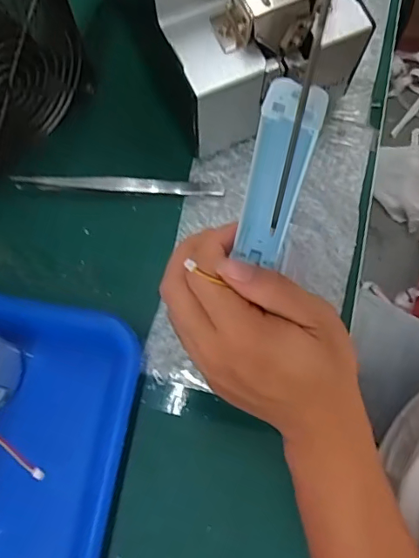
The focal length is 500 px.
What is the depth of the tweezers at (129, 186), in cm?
35.0
